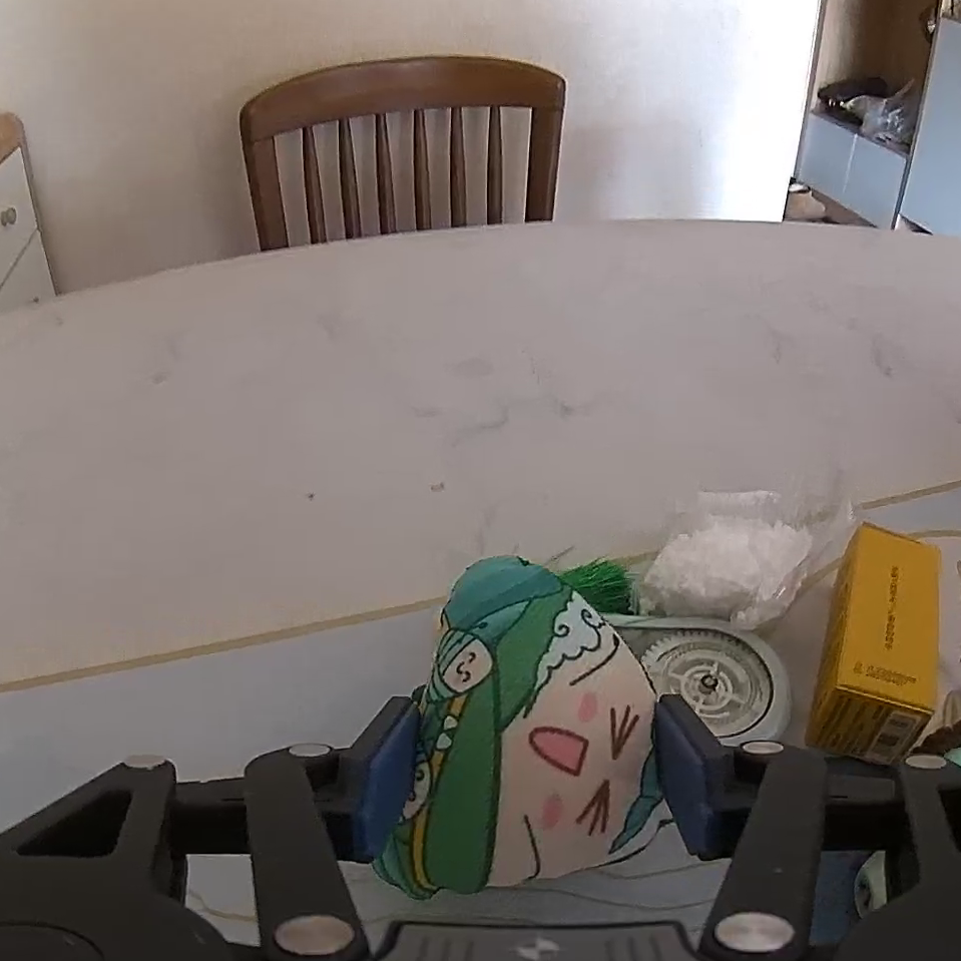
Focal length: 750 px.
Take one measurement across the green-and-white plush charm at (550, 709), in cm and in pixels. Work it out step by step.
Physical size ~ 6.1 cm
Opposite edges: (503, 886), (581, 595)
Size in pixels = sqrt((581 - 503)**2 + (886 - 595)**2) = 301 px
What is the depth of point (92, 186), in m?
0.862
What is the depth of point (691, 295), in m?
0.413
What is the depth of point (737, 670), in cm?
20.9
